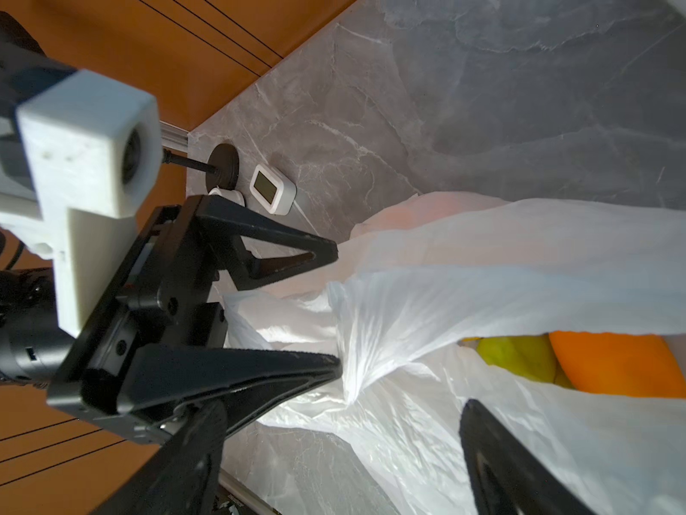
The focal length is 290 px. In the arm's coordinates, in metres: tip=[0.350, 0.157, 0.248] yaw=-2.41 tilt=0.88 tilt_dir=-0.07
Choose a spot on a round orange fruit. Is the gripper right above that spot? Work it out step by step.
Round orange fruit: pixel (616, 365)
Going straight down, the gripper lands at: (498, 329)
Gap right in the picture ≈ 0.077 m
Gap up in the picture ≈ -0.007 m
Picture right, in the arm's axes = (cos(yaw), sin(yaw)) = (cos(-2.41), sin(-2.41)) = (-0.744, -0.668)
Picture up, in the arm's axes = (-sin(yaw), cos(yaw)) = (0.668, -0.744)
Move = gap right · picture right + gap up · picture up = 0.077 · (-0.744, -0.668) + (-0.007) · (0.668, -0.744) = (-0.062, -0.046) m
New position = tip + move = (0.350, 0.157) + (-0.062, -0.046) = (0.288, 0.111) m
Distance to move = √((-0.062)² + (-0.046)²) = 0.077 m
Lined up (within 0.02 m)? 0.077 ≥ 0.02, so no
